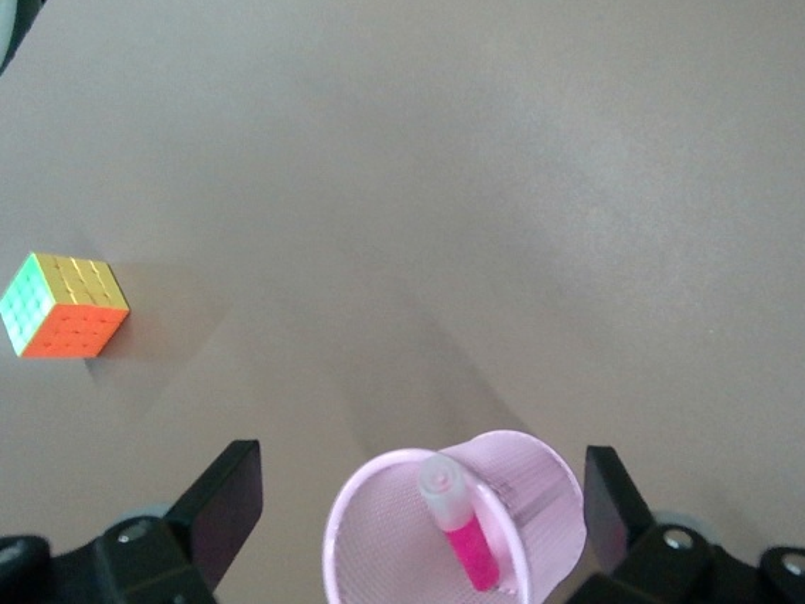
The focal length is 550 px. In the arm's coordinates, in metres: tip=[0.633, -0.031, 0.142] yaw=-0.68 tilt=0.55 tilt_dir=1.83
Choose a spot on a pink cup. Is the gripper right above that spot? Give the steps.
Pink cup: pixel (546, 484)
Going straight down, the gripper lands at: (557, 440)
Error right in the image ≈ 0.004 m
Error up in the image ≈ -0.016 m
Image right, in the arm's axes = (cos(yaw), sin(yaw)) = (cos(-0.68), sin(-0.68)) = (0.778, -0.629)
Image up, in the arm's axes = (-sin(yaw), cos(yaw)) = (0.629, 0.778)
Move = error right × image right + error up × image up = 0.004 × (0.778, -0.629) + (-0.016) × (0.629, 0.778) = (-0.007, -0.015) m
Goal = tip + move = (0.633, -0.031) + (-0.007, -0.015) = (0.626, -0.046) m
Length of the move = √((-0.007)² + (-0.015)²) = 0.017 m
Lined up (within 0.02 m)? 0.017 < 0.02, so yes
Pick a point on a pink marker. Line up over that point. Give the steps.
Pink marker: pixel (464, 529)
Going straight down, the gripper lands at: (557, 440)
Error right in the image ≈ -0.018 m
Error up in the image ≈ -0.029 m
Image right, in the arm's axes = (cos(yaw), sin(yaw)) = (cos(-0.68), sin(-0.68)) = (0.778, -0.629)
Image up, in the arm's axes = (-sin(yaw), cos(yaw)) = (0.629, 0.778)
Move = error right × image right + error up × image up = -0.018 × (0.778, -0.629) + (-0.029) × (0.629, 0.778) = (-0.032, -0.011) m
Goal = tip + move = (0.633, -0.031) + (-0.032, -0.011) = (0.601, -0.042) m
Length of the move = √((-0.032)² + (-0.011)²) = 0.034 m
Lined up already (within 0.02 m)? 0.034 ≥ 0.02, so no
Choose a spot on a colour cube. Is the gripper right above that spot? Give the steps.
Colour cube: pixel (64, 302)
Going straight down, the gripper lands at: (557, 440)
Error right in the image ≈ -0.363 m
Error up in the image ≈ 0.099 m
Image right, in the arm's axes = (cos(yaw), sin(yaw)) = (cos(-0.68), sin(-0.68)) = (0.778, -0.629)
Image up, in the arm's axes = (-sin(yaw), cos(yaw)) = (0.629, 0.778)
Move = error right × image right + error up × image up = -0.363 × (0.778, -0.629) + 0.099 × (0.629, 0.778) = (-0.220, 0.305) m
Goal = tip + move = (0.633, -0.031) + (-0.220, 0.305) = (0.413, 0.274) m
Length of the move = √((-0.220)² + 0.305²) = 0.376 m
Lined up (within 0.02 m)? 0.376 ≥ 0.02, so no
